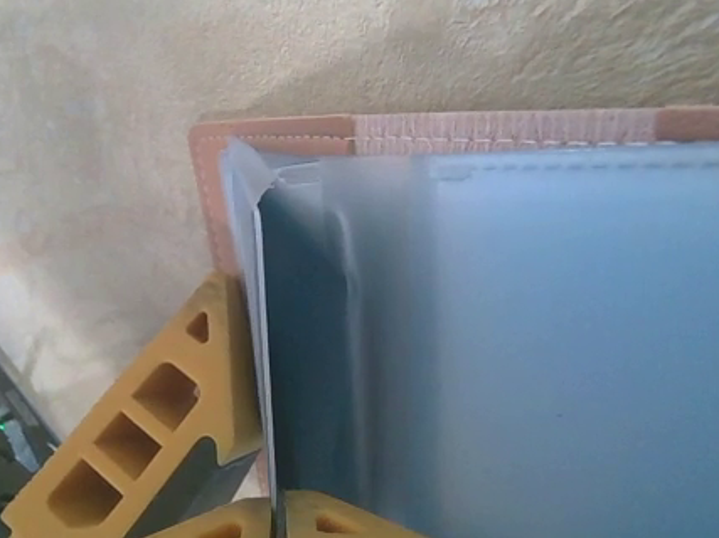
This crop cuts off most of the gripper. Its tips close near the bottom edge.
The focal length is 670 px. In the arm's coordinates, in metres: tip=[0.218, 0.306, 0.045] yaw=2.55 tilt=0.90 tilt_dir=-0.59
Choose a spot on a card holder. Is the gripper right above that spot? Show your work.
Card holder: at (450, 131)
Spot straight below the gripper: (399, 453)
Error right in the image ≈ -0.003 m
Error up in the image ≈ 0.050 m
Image right, in the arm's axes = (cos(yaw), sin(yaw)) = (cos(2.55), sin(2.55)) = (-0.830, 0.558)
Image up, in the arm's axes = (-sin(yaw), cos(yaw)) = (-0.558, -0.830)
Move = error right × image right + error up × image up = -0.003 × (-0.830, 0.558) + 0.050 × (-0.558, -0.830) = (-0.025, -0.043) m
Target = tip + move = (0.218, 0.306) + (-0.025, -0.043) = (0.193, 0.263) m
Length of the move = √((-0.025)² + (-0.043)²) = 0.050 m
Lined up (within 0.02 m)? 0.050 ≥ 0.02, so no
